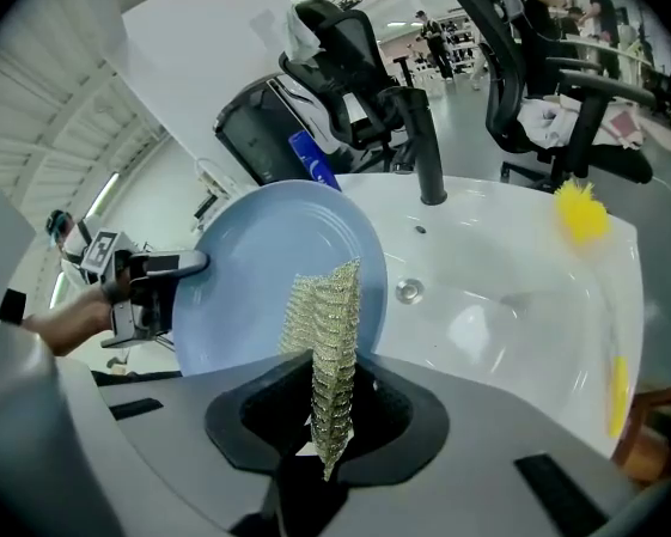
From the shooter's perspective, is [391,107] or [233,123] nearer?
[391,107]

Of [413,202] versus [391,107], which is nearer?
[413,202]

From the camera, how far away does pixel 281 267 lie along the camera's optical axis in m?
0.20

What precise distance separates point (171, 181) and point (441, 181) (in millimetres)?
3985

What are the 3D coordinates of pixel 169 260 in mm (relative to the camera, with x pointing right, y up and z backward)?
(-202, 9, -172)

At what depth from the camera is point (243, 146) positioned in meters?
1.16

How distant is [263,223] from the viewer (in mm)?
209

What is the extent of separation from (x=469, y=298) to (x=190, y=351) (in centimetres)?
43.0

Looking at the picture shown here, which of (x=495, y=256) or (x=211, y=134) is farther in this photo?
(x=211, y=134)

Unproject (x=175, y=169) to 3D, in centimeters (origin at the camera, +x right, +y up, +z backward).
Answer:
(-288.0, 178.0, -232.9)

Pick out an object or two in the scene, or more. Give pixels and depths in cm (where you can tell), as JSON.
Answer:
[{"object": "plate", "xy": [262, 266], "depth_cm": 20.9}, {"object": "scrubber", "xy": [329, 330]}]

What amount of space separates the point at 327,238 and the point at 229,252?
136 millimetres

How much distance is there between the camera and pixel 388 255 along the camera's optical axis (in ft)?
1.28

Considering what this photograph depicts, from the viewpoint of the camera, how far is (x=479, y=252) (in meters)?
0.23

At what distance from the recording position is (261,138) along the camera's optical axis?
1044 mm

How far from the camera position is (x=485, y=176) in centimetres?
86.9

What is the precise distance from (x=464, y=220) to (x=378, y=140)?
3.153 feet

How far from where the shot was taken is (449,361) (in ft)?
0.82
